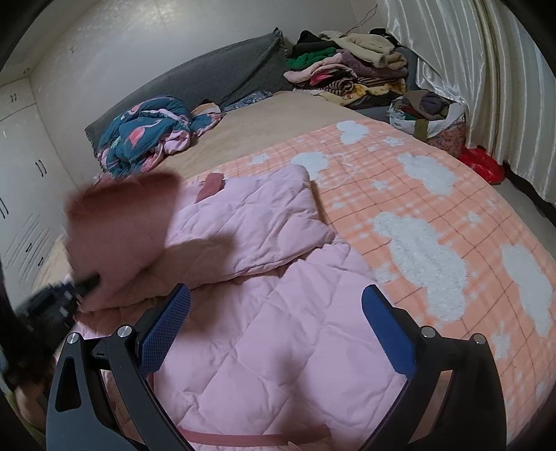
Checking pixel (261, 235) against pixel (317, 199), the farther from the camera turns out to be pixel (317, 199).
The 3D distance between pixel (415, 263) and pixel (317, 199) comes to 7.8 inches.
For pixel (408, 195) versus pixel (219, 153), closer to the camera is pixel (408, 195).
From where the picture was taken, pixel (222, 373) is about 6.4 inches away.
